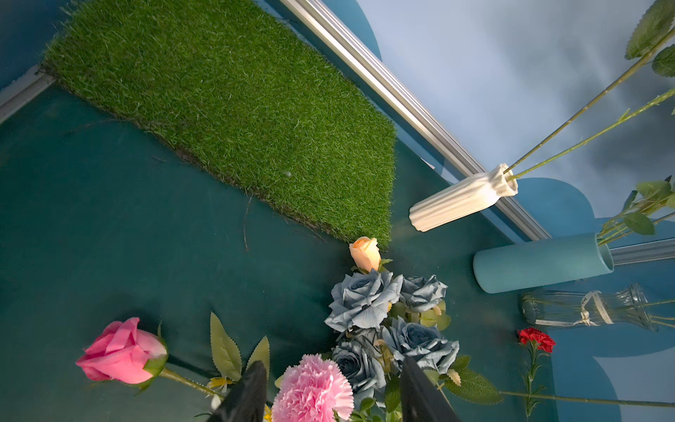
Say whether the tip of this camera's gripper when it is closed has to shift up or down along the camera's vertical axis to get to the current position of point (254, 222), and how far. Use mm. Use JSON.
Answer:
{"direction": "up", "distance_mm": 56}

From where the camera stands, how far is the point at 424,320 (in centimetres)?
34.9

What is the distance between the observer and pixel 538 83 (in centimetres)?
41.0

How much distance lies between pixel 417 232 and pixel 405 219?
38 mm

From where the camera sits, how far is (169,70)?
298 millimetres

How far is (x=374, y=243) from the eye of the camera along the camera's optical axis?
13.96 inches

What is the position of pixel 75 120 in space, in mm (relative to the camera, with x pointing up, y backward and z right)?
(105, -245, -267)

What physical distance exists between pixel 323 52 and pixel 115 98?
0.334 metres

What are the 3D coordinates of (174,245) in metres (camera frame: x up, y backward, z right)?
(-0.018, -0.263, -0.177)

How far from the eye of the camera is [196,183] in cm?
29.0

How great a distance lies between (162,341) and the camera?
8.73 inches

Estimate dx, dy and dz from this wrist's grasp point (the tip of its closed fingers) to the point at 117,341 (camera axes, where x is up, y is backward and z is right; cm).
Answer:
(-3.3, -9.2, -17.2)

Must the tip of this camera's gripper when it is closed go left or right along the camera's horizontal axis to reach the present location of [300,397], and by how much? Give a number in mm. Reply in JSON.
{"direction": "left", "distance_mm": 28}

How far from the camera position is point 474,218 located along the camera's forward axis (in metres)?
0.618

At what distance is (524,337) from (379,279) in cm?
54.5

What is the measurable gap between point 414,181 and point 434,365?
0.367 meters

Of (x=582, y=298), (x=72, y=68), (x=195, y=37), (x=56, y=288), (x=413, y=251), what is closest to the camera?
(x=56, y=288)

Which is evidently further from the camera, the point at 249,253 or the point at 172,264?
the point at 249,253

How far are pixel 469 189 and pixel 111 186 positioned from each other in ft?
1.557

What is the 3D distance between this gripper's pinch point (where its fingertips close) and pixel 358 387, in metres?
0.189

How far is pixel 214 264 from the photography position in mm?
278

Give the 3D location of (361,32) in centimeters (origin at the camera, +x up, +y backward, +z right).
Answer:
(32.4, -41.8, 5.0)

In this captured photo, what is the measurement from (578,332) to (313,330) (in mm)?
809

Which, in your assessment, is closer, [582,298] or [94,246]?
[94,246]

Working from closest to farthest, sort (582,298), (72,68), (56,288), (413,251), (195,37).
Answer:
(56,288)
(72,68)
(195,37)
(413,251)
(582,298)

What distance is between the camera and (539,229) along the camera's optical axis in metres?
0.638

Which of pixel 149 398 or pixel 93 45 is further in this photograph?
pixel 93 45
